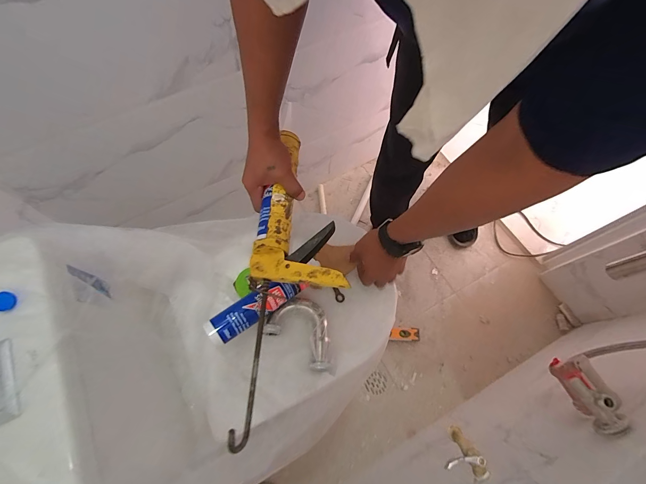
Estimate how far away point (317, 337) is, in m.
0.531
